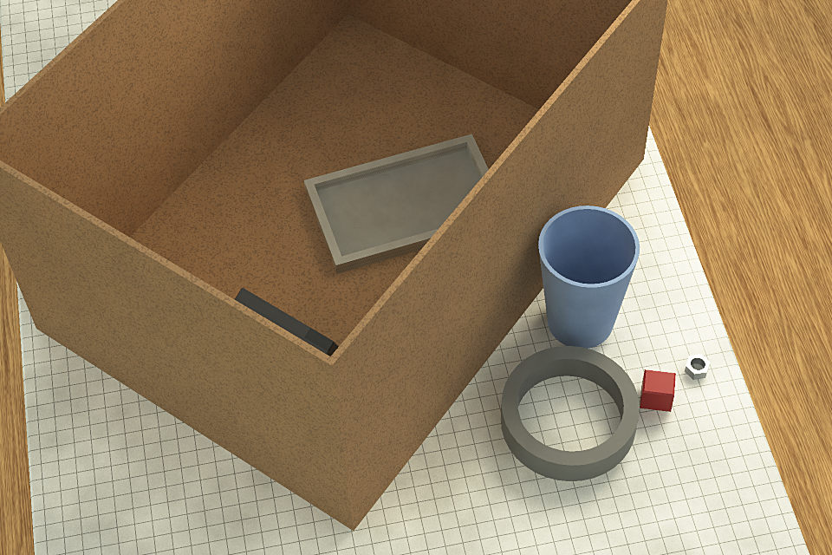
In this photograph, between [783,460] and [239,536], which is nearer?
[239,536]

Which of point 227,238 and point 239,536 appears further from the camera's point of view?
point 227,238

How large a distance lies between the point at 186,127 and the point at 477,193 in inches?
13.35

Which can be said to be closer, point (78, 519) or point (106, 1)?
point (78, 519)

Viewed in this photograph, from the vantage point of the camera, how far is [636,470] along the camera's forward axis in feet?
3.638

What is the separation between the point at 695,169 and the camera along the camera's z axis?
2.117 metres

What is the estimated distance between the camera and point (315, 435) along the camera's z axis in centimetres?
100.2

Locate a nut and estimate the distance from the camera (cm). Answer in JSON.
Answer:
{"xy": [698, 361], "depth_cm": 115.5}

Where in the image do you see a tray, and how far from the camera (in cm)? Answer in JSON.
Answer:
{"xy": [393, 201], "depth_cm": 124.4}

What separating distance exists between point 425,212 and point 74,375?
0.982 feet

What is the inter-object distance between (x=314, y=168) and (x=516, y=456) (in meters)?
0.307

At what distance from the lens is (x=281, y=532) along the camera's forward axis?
1.088 m

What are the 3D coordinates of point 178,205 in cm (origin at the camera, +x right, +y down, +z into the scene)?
(-19.1, -5.8, 125.1)

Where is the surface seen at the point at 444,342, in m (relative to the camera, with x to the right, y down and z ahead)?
(0.019, 0.044, 1.059)

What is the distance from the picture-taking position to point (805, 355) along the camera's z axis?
6.381ft

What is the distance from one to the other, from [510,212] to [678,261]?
21.7 centimetres

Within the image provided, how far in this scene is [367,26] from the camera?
135.7 centimetres

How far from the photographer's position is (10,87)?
1331 millimetres

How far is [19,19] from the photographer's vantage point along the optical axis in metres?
1.377
